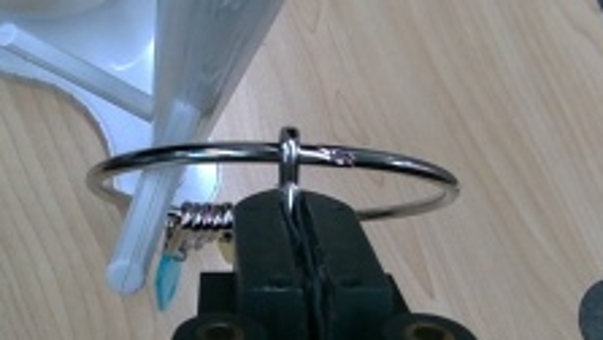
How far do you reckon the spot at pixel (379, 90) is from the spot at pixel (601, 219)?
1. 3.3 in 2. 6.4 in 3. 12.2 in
2
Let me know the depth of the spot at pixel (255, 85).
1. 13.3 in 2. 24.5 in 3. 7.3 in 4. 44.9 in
1
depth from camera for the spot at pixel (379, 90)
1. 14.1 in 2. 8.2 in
1
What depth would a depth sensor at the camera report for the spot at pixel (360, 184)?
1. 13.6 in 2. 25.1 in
1
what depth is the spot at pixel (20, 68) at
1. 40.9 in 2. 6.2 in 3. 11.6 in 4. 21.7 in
3
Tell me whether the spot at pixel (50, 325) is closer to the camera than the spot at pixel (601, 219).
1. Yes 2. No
1
